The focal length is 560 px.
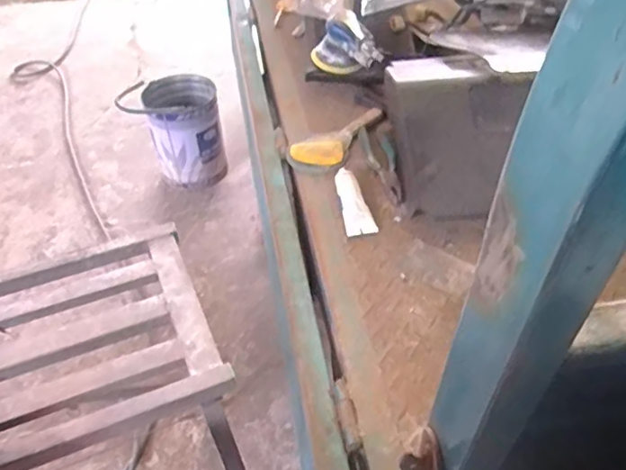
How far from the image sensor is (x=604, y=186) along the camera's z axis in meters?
0.18

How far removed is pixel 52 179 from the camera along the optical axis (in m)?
2.24

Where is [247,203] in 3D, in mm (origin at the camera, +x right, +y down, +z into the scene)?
(-246, -121, 2131)

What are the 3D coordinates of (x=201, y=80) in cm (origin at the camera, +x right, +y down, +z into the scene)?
(-41.8, -57.6, 210.7)

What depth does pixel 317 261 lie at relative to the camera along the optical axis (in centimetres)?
90.7

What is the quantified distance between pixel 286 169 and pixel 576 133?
91.0 cm

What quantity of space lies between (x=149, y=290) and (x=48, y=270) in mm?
186

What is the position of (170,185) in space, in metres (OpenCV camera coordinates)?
(-0.556, -0.191, 2.203)

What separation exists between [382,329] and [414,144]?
14.32 inches

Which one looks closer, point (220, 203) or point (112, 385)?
point (112, 385)

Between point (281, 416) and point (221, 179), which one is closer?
point (281, 416)

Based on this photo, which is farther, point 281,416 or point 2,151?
point 2,151

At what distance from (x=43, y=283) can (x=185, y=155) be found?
120.6cm

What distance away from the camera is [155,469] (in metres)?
1.41

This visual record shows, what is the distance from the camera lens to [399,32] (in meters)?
1.35

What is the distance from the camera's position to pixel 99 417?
735 mm

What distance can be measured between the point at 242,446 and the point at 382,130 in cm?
87.2

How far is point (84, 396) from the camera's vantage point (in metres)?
0.78

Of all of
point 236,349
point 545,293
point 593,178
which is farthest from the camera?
point 236,349

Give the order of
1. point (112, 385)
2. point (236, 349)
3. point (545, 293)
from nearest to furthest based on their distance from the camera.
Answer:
point (545, 293)
point (112, 385)
point (236, 349)

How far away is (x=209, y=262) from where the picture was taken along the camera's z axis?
6.256 ft

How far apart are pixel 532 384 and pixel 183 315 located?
0.66 metres

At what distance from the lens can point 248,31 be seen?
1558 mm
